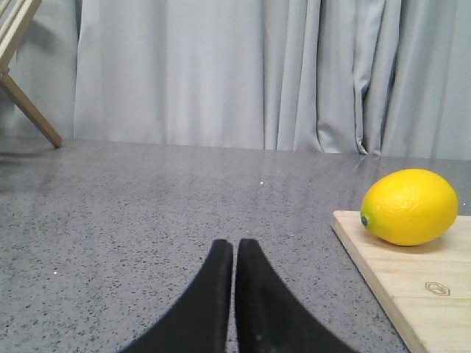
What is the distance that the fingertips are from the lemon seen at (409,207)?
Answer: 237 millimetres
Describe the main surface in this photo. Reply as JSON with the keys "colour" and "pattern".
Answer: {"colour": "grey", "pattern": "speckled"}
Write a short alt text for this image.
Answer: Yellow fruit on a wooden board
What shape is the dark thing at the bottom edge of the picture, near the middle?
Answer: It is two narrow upright prongs side by side, with lower, blurry parts on either side.
